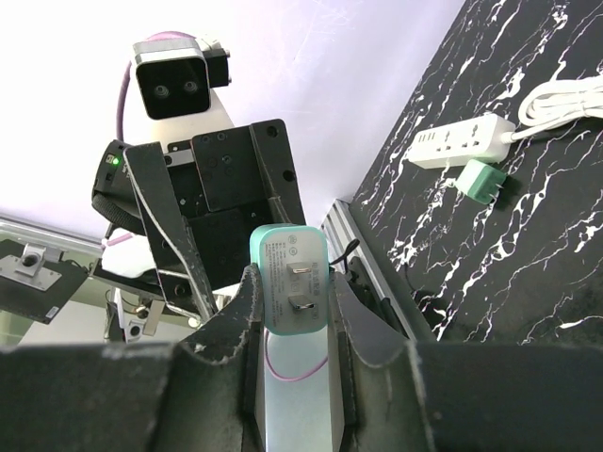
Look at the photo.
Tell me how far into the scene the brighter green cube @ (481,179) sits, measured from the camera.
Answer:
roughly 42.2 cm
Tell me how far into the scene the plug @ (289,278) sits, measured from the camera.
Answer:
roughly 14.0 cm
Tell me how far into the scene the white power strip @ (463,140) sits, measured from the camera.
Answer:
roughly 46.4 cm
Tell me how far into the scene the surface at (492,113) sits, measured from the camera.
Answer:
roughly 47.4 cm
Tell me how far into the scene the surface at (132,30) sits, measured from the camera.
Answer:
roughly 61.4 cm
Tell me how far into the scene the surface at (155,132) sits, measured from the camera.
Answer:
roughly 23.9 cm
